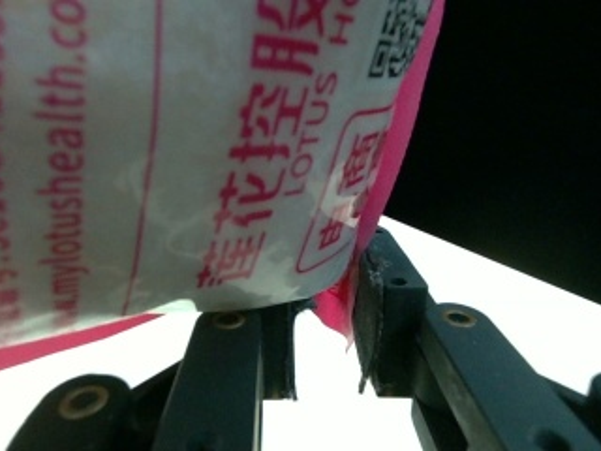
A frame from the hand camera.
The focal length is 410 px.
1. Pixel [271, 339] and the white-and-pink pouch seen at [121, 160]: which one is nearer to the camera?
The white-and-pink pouch seen at [121, 160].
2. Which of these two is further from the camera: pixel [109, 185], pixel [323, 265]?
Pixel [323, 265].
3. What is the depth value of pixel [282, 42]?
1.9 inches.
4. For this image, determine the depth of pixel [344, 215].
2.9 inches.
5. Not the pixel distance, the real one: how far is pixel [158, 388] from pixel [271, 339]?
0.9 inches.
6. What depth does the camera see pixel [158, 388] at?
2.6 inches.
